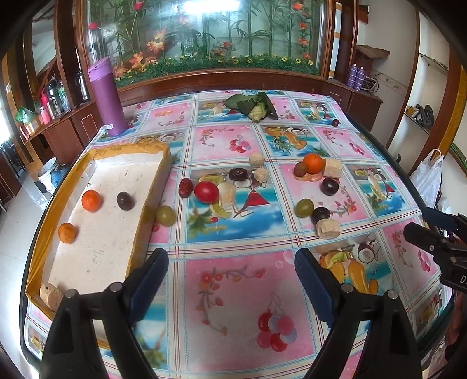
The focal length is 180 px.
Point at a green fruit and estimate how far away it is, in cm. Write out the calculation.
Pixel: (165, 215)
Opposite edges: (156, 211), (176, 220)
Size in pixels = √((176 - 156)² + (220 - 211)²) = 22 px
Physical size ≈ 2.7 cm
Depth = focal length · physical size / size in pixels = 180 · 2.7 / 22 = 22.1 cm
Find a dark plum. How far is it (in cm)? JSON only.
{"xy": [125, 200], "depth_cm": 22.1}
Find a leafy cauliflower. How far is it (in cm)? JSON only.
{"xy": [257, 109], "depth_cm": 36.9}
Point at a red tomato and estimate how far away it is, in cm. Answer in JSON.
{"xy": [207, 191], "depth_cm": 22.3}
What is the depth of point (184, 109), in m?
0.444
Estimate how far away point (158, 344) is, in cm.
12.5
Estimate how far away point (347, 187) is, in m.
0.259
